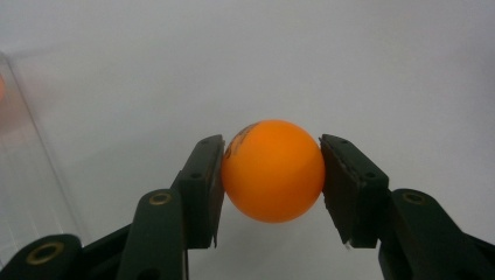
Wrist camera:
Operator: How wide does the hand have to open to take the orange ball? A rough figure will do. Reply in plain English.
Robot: 0.04 m
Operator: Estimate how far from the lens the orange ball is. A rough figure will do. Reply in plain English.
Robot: Maybe 0.08 m.
